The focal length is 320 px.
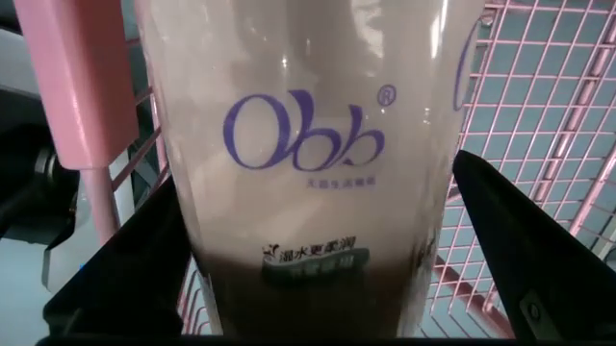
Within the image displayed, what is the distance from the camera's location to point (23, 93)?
20.18 inches

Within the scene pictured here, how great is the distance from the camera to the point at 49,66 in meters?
0.077

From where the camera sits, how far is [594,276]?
70mm

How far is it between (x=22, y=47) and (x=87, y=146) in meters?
0.580

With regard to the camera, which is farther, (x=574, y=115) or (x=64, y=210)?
(x=64, y=210)

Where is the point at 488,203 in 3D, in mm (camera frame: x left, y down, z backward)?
(-58, 10, -101)

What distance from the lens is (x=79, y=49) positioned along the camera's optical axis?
7.7cm

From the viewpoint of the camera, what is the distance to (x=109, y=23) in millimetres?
87

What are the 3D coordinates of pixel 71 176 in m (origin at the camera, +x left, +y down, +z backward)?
(0.500, 0.008, -0.658)

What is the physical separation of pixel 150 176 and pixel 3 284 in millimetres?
667

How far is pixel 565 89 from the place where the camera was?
0.279 metres

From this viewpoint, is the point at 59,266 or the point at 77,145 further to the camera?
the point at 59,266

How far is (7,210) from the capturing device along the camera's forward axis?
0.572 metres

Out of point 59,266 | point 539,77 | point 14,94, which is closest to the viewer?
point 539,77

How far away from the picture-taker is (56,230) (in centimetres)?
72.6

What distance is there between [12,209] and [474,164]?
0.778m

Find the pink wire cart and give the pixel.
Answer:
(544,91)

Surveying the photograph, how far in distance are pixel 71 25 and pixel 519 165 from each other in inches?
14.05
